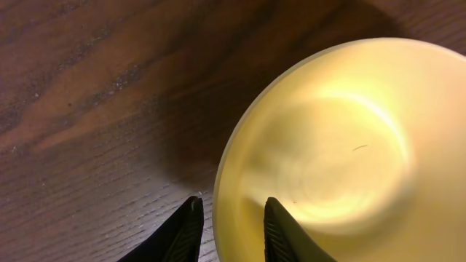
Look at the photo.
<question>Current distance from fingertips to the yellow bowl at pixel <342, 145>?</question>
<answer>~6.5 cm</answer>
